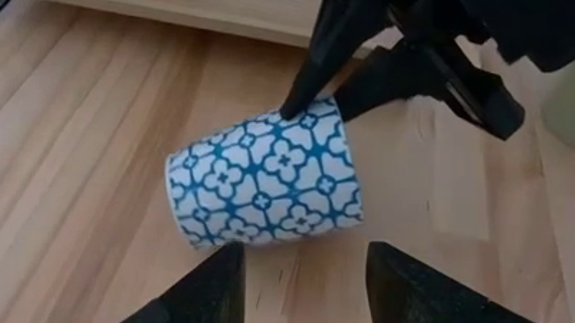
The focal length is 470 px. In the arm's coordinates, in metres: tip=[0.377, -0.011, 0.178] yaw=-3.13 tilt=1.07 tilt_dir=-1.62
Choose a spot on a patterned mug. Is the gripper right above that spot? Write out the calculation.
Patterned mug: pixel (262, 187)
Where the gripper would land: below the image
Offset right in the image ~ -0.005 m
Offset up in the image ~ 0.111 m
Image right, in the arm's axes = (cos(yaw), sin(yaw)) = (cos(-3.13), sin(-3.13)) = (-1.000, -0.012)
Image up, in the arm's axes = (-sin(yaw), cos(yaw)) = (0.012, -1.000)
Move = offset right * image right + offset up * image up = -0.005 * (-1.000, -0.012) + 0.111 * (0.012, -1.000) = (0.006, -0.111) m
Target = tip + move = (0.377, -0.011) + (0.006, -0.111) = (0.383, -0.122) m
Length of the move = sqrt(0.006**2 + (-0.111)**2) = 0.111 m
Lined up (within 0.02 m)? 0.111 >= 0.02, so no
